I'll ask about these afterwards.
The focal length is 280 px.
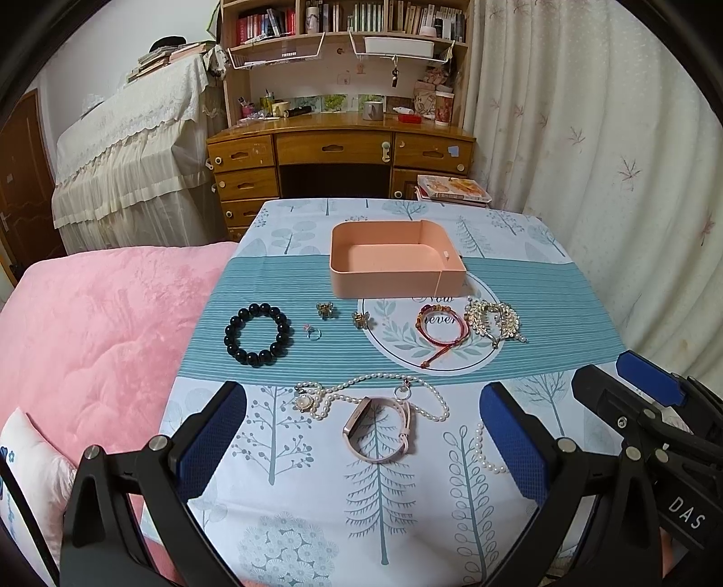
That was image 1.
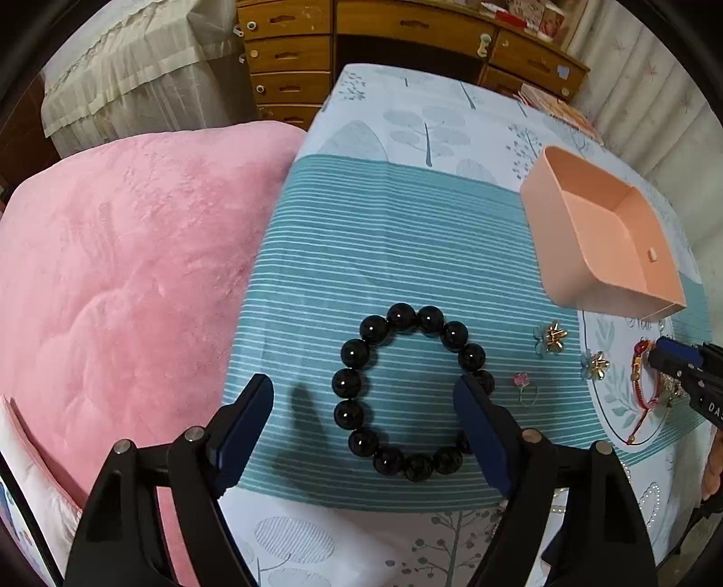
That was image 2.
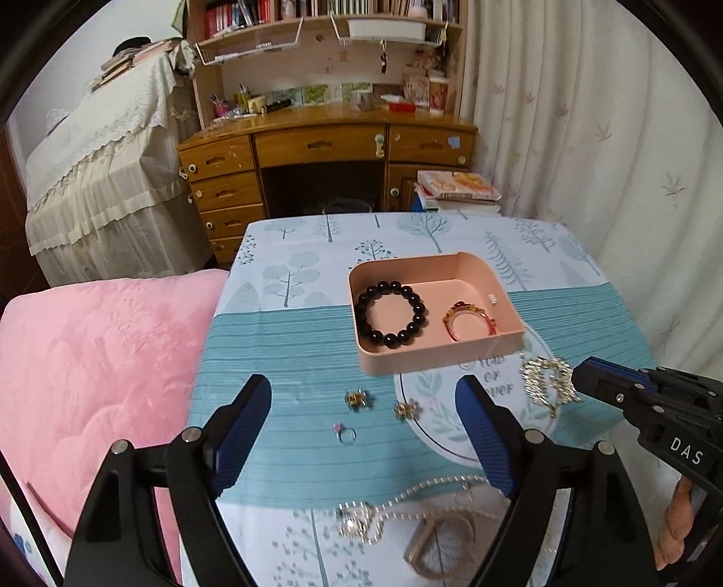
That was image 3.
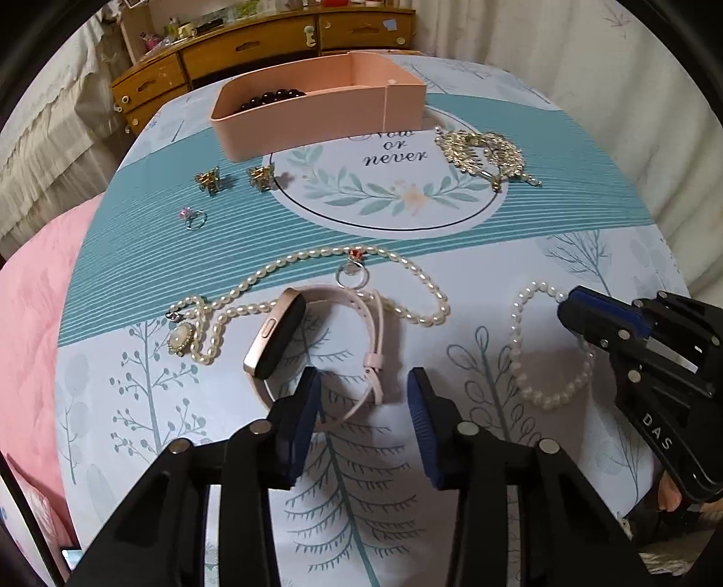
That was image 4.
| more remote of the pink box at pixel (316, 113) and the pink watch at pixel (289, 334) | the pink box |
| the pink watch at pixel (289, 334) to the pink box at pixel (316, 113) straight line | 17 cm |
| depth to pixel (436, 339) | 14 cm |
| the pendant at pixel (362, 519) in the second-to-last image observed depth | 19 cm |
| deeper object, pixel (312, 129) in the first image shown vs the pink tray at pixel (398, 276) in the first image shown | pixel (312, 129) in the first image shown |
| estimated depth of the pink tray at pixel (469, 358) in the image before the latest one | 28 cm |
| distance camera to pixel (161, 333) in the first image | 48 cm |
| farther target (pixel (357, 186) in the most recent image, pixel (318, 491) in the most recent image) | pixel (357, 186) in the most recent image |
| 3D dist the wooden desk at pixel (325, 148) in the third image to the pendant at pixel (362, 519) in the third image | 105 cm |
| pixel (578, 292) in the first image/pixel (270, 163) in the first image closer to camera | pixel (578, 292) in the first image |
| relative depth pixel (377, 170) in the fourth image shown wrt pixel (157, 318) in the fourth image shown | 5 cm |
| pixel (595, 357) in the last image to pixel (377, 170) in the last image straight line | 20 cm |
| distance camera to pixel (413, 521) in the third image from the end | 12 cm |
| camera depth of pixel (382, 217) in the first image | 53 cm |
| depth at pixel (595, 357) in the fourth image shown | 13 cm |
